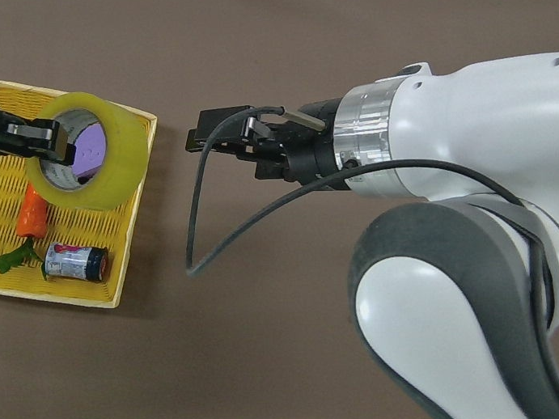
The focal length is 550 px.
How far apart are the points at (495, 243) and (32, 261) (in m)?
0.733
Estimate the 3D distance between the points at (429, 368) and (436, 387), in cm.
1.2
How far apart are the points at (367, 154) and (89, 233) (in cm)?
58.8
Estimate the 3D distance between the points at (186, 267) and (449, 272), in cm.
63.5
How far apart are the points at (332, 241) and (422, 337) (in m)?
0.593
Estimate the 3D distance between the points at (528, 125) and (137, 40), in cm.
71.0
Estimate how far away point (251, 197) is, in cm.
85.6
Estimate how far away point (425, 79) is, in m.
0.382
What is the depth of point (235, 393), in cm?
82.8
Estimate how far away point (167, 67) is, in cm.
89.8
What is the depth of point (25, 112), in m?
0.841
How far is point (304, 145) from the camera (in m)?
0.435
